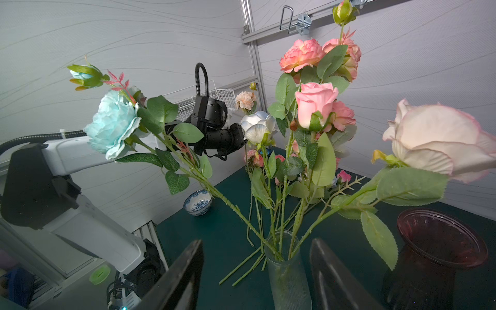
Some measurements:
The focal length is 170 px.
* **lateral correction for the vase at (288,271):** 62 mm right.
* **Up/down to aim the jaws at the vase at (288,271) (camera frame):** Down.
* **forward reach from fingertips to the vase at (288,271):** 127 mm.
